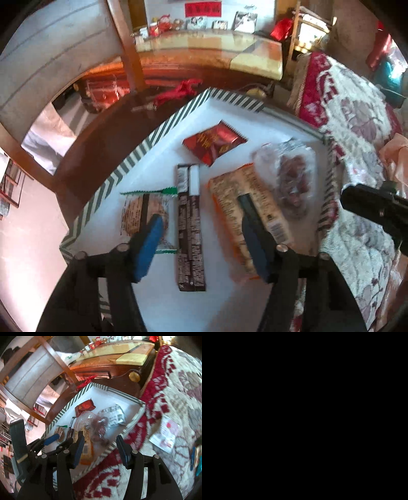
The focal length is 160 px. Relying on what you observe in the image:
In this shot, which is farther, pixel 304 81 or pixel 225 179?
pixel 304 81

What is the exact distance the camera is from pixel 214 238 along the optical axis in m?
0.15

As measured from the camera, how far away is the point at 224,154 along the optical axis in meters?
0.20

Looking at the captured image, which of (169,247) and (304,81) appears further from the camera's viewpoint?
(304,81)

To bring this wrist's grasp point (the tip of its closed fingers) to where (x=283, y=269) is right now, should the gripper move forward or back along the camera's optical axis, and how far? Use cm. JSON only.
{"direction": "back", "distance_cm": 7.6}

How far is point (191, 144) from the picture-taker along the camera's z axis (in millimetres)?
192

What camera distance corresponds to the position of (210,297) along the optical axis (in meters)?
0.12

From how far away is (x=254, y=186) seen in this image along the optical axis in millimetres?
156

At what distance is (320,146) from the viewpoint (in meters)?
0.19

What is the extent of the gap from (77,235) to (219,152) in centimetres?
20.4

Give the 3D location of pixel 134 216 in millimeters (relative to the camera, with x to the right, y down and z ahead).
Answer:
(-67, 40, 143)

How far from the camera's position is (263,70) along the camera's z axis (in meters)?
0.37

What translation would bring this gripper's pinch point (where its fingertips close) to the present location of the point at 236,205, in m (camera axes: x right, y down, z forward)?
(0.034, -0.006, 0.016)

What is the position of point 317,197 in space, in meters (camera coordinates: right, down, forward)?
(0.145, 0.027, 0.155)

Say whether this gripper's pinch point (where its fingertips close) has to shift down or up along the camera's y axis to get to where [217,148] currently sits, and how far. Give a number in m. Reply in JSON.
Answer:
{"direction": "up", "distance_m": 0.066}

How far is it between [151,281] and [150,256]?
0.07 metres

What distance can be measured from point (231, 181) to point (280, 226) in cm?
6.9

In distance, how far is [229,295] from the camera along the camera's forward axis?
4.59 inches

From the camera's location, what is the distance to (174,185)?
0.18m

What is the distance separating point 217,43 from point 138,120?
0.64 m

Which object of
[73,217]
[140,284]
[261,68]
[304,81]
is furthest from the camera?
[261,68]

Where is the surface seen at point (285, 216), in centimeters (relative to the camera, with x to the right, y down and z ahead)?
(8.8, 4.3, 14.4)

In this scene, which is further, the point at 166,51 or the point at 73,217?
the point at 166,51

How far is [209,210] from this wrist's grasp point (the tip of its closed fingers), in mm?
36

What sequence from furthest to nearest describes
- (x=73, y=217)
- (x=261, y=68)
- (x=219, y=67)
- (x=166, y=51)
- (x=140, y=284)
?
(x=166, y=51)
(x=219, y=67)
(x=261, y=68)
(x=73, y=217)
(x=140, y=284)

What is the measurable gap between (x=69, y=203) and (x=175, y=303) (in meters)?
0.21

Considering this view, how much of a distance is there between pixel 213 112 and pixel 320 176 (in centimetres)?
19.4
